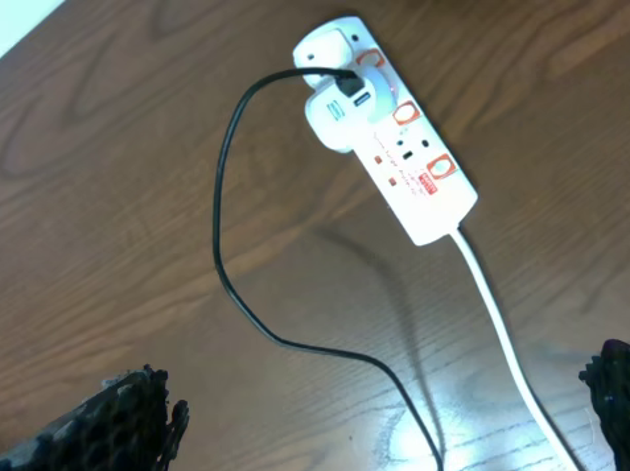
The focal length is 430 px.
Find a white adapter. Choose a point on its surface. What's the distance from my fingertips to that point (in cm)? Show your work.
Where the fingertips would meet: pixel (362, 392), depth ≈ 9.5 cm
White adapter: pixel (365, 116), depth ≈ 33.1 cm
Forward = object depth − fingertip depth = 33.1 − 9.5 = 23.6 cm
Right of the fingertips ≈ 0.2 cm
Down from the fingertips ≈ -12.7 cm
Total distance = √(forward² + right² + down²) = √(23.6² + 0.2² + (-12.7)²) = 26.8 cm
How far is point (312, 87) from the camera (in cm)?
39.6
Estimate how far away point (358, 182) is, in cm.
39.0
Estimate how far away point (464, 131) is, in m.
0.372
